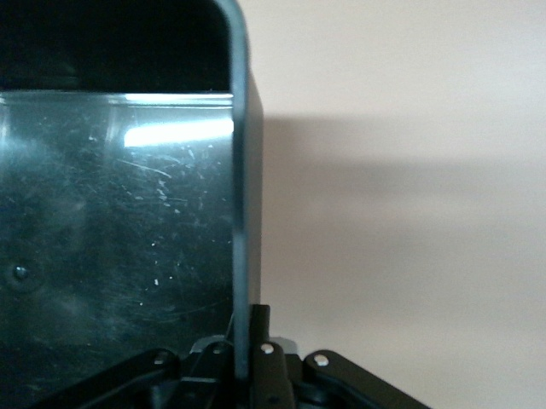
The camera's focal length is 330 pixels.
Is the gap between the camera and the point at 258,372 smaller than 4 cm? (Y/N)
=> N
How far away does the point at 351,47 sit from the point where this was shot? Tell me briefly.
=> The camera sees the point at 351,47 at a depth of 26.9 cm.
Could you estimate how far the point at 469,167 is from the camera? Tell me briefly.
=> From the viewpoint of this photo, the point at 469,167 is 28.6 cm away.
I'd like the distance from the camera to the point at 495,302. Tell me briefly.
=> In this image, the depth of the point at 495,302 is roughly 30.9 cm.
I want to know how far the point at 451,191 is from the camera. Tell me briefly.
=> The point at 451,191 is at a depth of 29.2 cm.
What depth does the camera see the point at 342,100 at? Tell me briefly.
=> The depth of the point at 342,100 is 27.9 cm.
